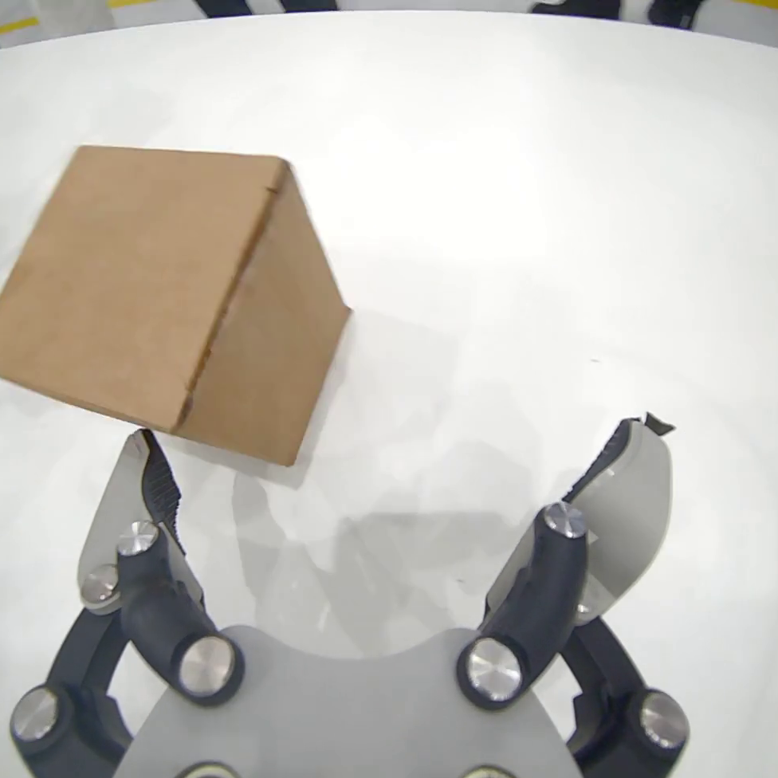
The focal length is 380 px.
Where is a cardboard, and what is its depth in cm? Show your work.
Location: (172, 293)
Edge pixels: (128, 420), (226, 155)
Span in pixels = sqrt((226 - 128)^2 + (420 - 155)^2) = 283 px
True span ≈ 7.8 cm
Distance from the camera = focal length * true span / span in pixels = 380 * 7.8 / 283 = 10.5 cm
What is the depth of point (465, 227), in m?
0.188
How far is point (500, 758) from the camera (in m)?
0.049
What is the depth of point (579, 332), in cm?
16.5
